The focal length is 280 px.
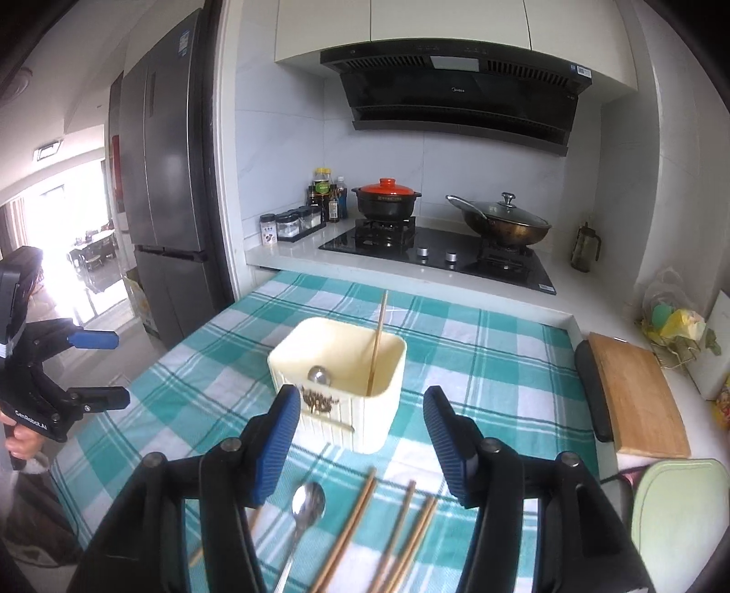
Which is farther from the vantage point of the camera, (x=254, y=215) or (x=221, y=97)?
(x=254, y=215)

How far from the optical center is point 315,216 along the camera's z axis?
109.8 centimetres

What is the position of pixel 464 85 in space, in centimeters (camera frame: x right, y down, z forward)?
(36.4, -80.8, 68.2)

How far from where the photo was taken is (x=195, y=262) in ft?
3.196

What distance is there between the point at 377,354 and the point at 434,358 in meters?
0.180

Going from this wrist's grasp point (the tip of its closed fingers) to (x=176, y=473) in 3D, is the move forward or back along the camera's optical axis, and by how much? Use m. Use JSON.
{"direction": "back", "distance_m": 0.070}

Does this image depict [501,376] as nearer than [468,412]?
No

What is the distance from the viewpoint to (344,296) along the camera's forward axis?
2.430ft

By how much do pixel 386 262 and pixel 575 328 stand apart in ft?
1.819

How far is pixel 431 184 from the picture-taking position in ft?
3.603

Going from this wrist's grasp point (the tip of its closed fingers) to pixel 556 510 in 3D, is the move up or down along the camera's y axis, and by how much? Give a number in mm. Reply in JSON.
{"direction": "down", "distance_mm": 18}

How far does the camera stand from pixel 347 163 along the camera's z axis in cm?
118.2

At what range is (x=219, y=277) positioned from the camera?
3.093 ft

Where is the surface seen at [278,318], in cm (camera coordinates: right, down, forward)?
(-19.8, 0.7, 65.6)

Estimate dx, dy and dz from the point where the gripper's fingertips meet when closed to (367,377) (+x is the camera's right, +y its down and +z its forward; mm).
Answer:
(11, 59, 299)

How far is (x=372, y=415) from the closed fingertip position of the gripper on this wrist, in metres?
0.201

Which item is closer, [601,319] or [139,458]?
[139,458]

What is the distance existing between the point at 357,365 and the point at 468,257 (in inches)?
24.05

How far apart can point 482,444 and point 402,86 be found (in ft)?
3.707

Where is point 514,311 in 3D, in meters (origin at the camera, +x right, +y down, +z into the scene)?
(0.394, -0.010, 0.639)

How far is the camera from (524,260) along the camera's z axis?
0.779 m

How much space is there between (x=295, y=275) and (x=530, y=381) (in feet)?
2.297

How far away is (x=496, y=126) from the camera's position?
788 millimetres

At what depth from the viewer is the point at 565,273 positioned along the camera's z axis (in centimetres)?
80.9

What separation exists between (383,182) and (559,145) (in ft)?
2.369

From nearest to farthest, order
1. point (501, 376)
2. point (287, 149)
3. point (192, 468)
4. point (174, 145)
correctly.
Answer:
point (192, 468) < point (501, 376) < point (174, 145) < point (287, 149)

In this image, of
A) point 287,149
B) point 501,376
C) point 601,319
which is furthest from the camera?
point 287,149
